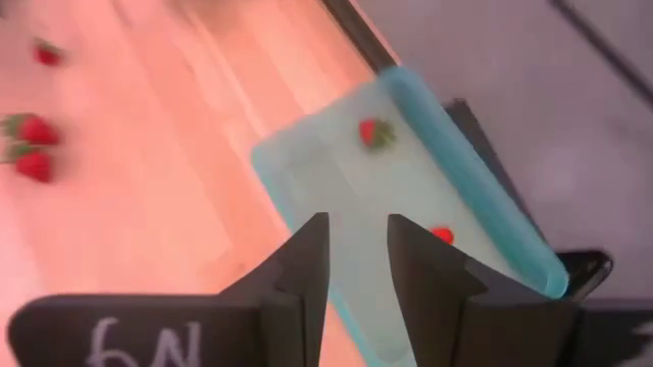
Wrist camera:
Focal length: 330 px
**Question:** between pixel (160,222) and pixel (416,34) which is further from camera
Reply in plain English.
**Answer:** Pixel (416,34), by depth.

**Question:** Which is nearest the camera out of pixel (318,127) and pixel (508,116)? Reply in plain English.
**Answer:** Should be pixel (318,127).

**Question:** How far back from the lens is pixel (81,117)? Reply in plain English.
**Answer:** 39.3 cm or so.

